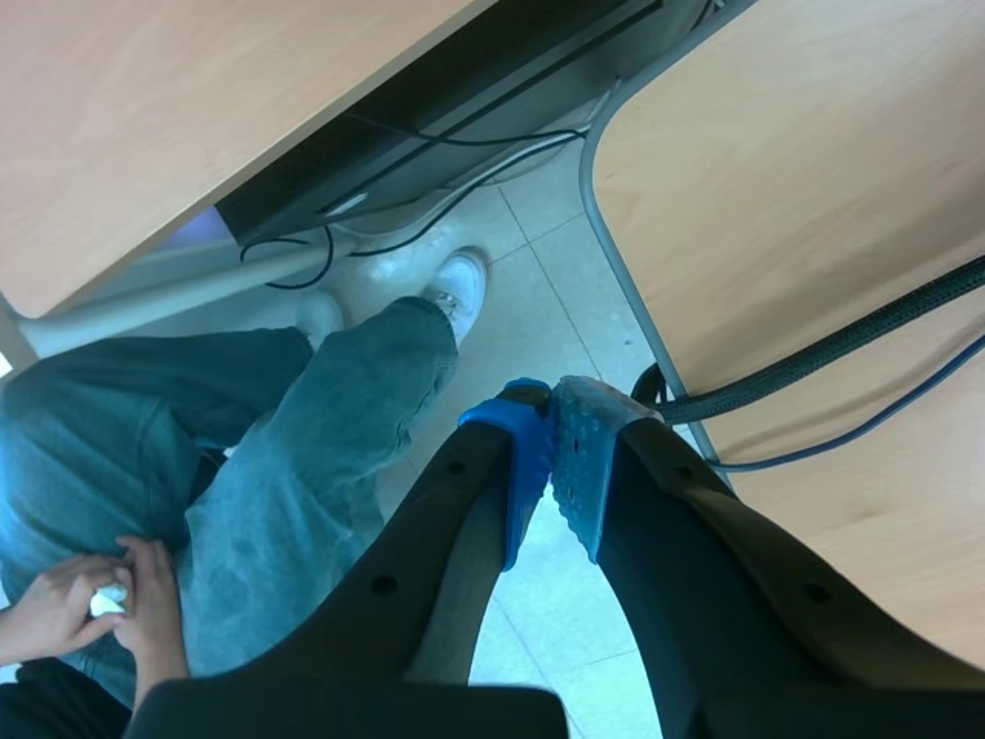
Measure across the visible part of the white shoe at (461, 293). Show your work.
True size ≈ 10.2 cm
Opposite edges: (434, 275), (480, 306)
Size in the image = √((480 − 434)² + (306 − 275)²) = 55 px
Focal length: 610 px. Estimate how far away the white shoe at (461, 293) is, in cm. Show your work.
Distance = focal length × true size / size in the image = 610 × 10.2 / 55 = 113.1 cm
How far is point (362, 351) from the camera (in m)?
0.872
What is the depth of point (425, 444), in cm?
129.6
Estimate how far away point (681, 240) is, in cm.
35.0
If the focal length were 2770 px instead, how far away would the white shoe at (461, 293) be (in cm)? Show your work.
Distance = focal length × true size / size in the image = 2770 × 10.2 / 55 = 513.7 cm
